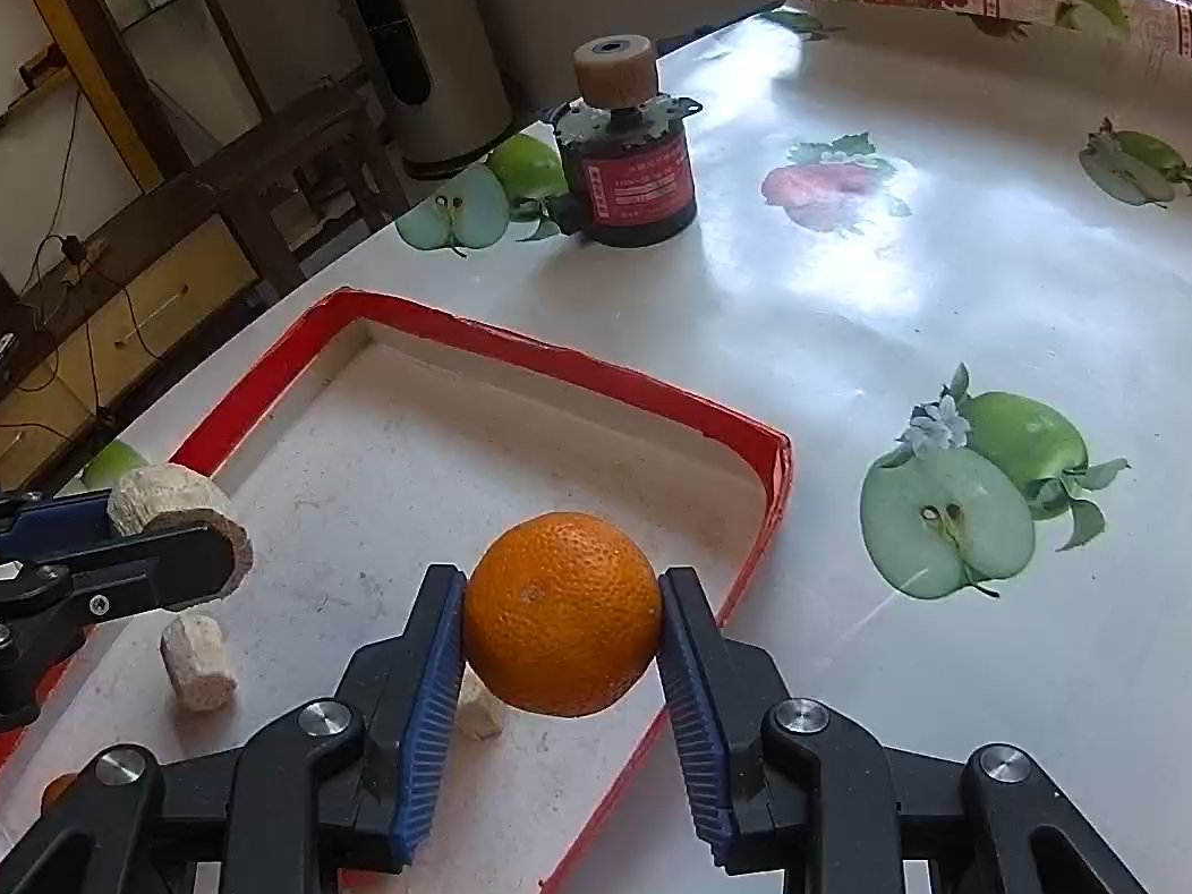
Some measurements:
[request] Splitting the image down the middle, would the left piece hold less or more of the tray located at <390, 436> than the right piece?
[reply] more
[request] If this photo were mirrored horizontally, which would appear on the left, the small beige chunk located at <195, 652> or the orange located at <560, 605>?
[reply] the orange
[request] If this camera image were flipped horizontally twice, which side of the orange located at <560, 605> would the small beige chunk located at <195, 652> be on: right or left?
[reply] left
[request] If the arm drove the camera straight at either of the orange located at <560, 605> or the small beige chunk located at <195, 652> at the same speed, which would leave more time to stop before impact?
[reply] the small beige chunk
